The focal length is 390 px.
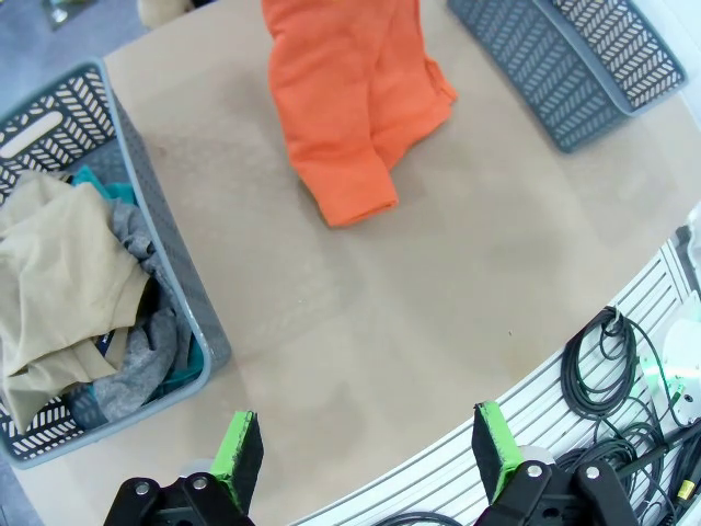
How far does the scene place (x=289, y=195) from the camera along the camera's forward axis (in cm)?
39.0

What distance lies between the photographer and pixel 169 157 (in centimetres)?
37.9

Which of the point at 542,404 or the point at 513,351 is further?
the point at 542,404

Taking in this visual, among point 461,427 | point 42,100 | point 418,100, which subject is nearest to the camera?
point 42,100

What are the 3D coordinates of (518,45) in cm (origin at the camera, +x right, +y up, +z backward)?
(19.7, 28.5, -39.4)

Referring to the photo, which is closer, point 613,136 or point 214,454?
point 214,454

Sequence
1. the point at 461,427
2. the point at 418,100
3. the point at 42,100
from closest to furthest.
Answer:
the point at 42,100 → the point at 418,100 → the point at 461,427

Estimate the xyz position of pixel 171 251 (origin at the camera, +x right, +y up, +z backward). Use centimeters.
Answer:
(-13.8, 2.2, -27.4)

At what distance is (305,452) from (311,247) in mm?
202

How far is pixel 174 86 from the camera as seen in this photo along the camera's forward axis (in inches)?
15.34

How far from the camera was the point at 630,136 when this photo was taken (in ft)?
1.534

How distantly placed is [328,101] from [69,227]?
23.3 centimetres

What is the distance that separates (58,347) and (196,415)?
0.183 m

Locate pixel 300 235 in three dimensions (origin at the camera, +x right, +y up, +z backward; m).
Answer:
(-0.055, 0.045, -0.386)

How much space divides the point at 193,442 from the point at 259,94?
374 millimetres

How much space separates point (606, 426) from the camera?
557mm

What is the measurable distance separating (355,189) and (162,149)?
0.219m

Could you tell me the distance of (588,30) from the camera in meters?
0.457

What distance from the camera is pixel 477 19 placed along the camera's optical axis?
1.399ft

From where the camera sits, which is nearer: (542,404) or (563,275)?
(563,275)

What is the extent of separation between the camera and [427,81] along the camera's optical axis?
386 mm

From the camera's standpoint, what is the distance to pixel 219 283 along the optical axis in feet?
1.214

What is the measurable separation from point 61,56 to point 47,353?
1894 millimetres
